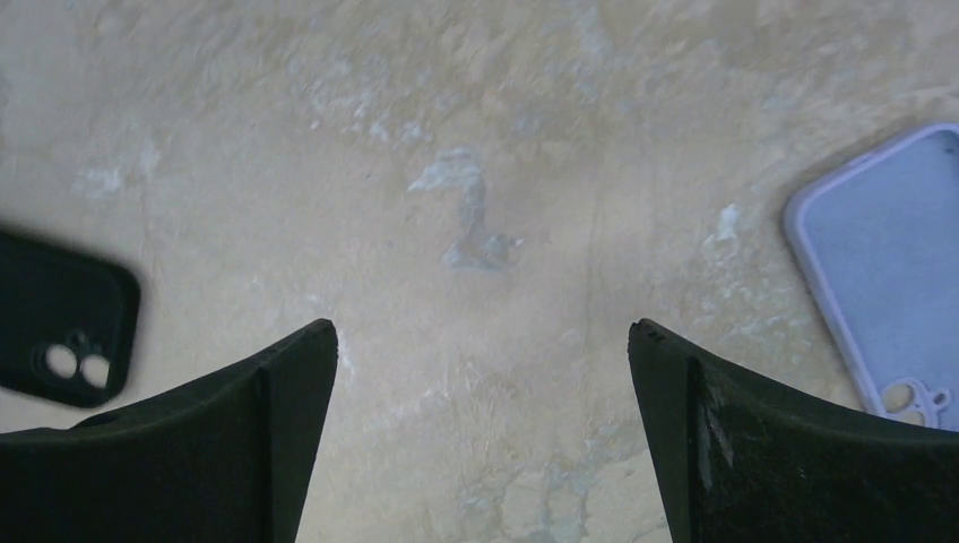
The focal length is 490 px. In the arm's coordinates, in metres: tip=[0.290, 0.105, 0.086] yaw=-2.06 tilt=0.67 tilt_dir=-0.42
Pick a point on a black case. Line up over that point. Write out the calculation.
Black case: at (61, 333)
Going straight down, the gripper lands at: (495, 274)
Error right in the image ~ -0.208 m
Error up in the image ~ -0.028 m
Image right, in the arm's axes = (cos(yaw), sin(yaw)) = (cos(-2.06), sin(-2.06)) = (-0.470, -0.883)
Image up, in the arm's axes = (-sin(yaw), cos(yaw)) = (0.883, -0.470)
Move = error right * image right + error up * image up = -0.208 * (-0.470, -0.883) + (-0.028) * (0.883, -0.470) = (0.073, 0.197) m
New position = tip + move = (0.290, 0.105) + (0.073, 0.197) = (0.363, 0.302) m
Length of the move = sqrt(0.073**2 + 0.197**2) = 0.210 m
Lined up before moving (within 0.02 m)? 0.210 >= 0.02, so no
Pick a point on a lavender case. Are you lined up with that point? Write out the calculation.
Lavender case: at (893, 260)
Going straight down, the gripper lands at: (495, 274)
Error right in the image ~ 0.177 m
Error up in the image ~ 0.007 m
Image right, in the arm's axes = (cos(yaw), sin(yaw)) = (cos(-2.06), sin(-2.06)) = (-0.470, -0.883)
Image up, in the arm's axes = (-sin(yaw), cos(yaw)) = (0.883, -0.470)
Move = error right * image right + error up * image up = 0.177 * (-0.470, -0.883) + 0.007 * (0.883, -0.470) = (-0.077, -0.160) m
New position = tip + move = (0.290, 0.105) + (-0.077, -0.160) = (0.213, -0.055) m
Length of the move = sqrt((-0.077)**2 + (-0.160)**2) = 0.178 m
Lined up (within 0.02 m)? 0.178 >= 0.02, so no
